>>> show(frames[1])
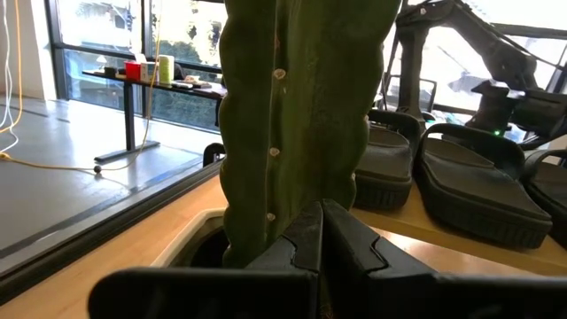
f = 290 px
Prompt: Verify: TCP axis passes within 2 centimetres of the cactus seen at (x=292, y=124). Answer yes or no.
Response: no

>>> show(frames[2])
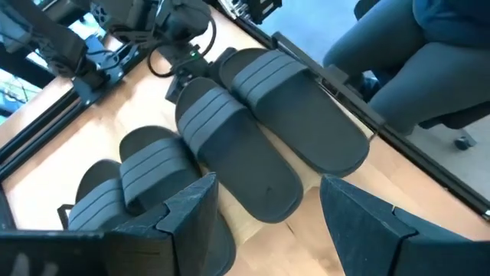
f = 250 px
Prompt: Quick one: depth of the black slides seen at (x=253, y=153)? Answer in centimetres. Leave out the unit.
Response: 31.4

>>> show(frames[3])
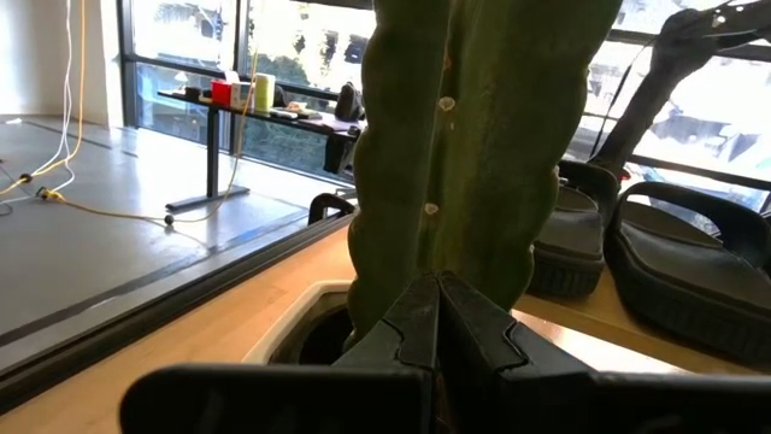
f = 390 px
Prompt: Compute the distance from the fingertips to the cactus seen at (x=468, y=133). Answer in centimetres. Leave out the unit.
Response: 4.7

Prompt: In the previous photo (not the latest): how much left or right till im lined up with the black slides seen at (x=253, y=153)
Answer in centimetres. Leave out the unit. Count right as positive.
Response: -0.4

